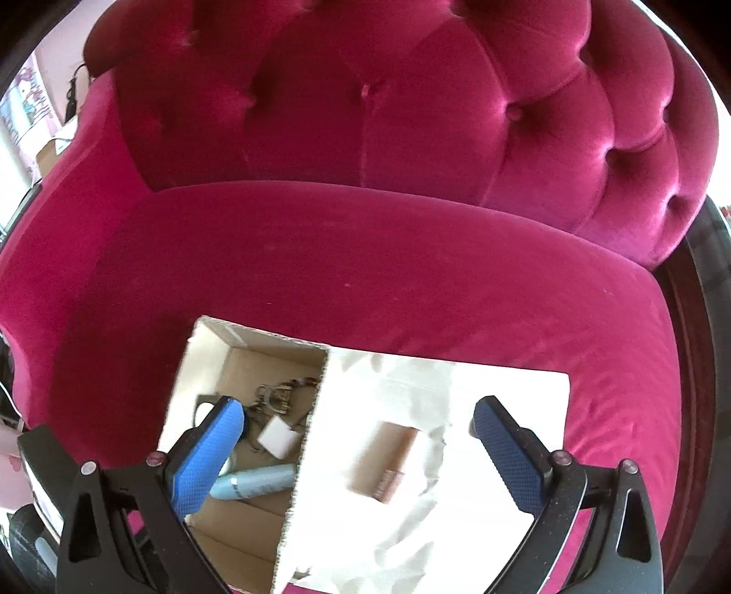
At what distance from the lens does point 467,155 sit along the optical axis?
295 mm

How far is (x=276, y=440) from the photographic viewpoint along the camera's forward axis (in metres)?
0.200

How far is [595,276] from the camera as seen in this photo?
11.39 inches

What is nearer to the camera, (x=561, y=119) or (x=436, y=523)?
(x=436, y=523)

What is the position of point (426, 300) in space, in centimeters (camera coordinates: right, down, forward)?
(6.6, -1.6, 28.0)

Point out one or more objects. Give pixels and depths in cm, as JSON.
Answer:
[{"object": "box", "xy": [238, 366], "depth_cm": 24.9}, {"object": "tufted backrest", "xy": [388, 105], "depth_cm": 26.1}, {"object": "white cloth", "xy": [456, 402], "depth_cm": 23.2}, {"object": "brown tube", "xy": [397, 466], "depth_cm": 20.6}]

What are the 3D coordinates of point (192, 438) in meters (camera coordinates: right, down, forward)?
(-0.058, 0.042, 0.076)

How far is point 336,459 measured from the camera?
0.217 m

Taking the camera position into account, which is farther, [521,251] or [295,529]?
[521,251]

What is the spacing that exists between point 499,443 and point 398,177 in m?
0.351

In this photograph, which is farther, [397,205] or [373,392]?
[397,205]

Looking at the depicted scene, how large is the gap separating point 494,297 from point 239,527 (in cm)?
34.6

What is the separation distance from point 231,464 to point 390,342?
0.187 meters

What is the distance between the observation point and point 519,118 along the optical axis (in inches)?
9.31

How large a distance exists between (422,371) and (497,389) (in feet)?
0.248

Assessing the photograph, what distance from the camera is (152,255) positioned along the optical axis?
1.065 ft

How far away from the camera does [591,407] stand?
0.718 feet

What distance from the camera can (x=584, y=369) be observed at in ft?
0.781
